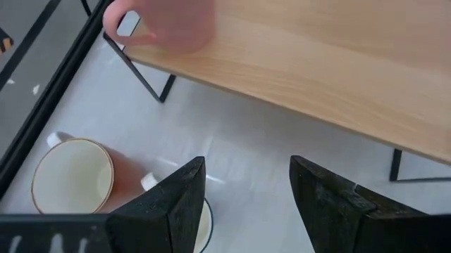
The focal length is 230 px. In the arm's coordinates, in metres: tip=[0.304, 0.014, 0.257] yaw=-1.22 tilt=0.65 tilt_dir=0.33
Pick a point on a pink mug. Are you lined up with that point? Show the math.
Pink mug: pixel (177, 20)
Going straight down, the gripper lands at: (231, 190)
Offset right in the image ≈ -0.051 m
Offset up in the image ≈ 0.129 m
Image right, in the arm's axes = (cos(yaw), sin(yaw)) = (cos(-1.22), sin(-1.22)) = (0.344, -0.939)
Image up, in the arm's axes = (-sin(yaw), cos(yaw)) = (0.939, 0.344)
Move = offset right × image right + offset up × image up = -0.051 × (0.344, -0.939) + 0.129 × (0.939, 0.344) = (0.104, 0.092) m
New position = tip + move = (0.304, 0.014) + (0.104, 0.092) = (0.408, 0.106) m
Length of the move = √(0.104² + 0.092²) = 0.139 m
Lined up (within 0.02 m)? 0.139 ≥ 0.02, so no
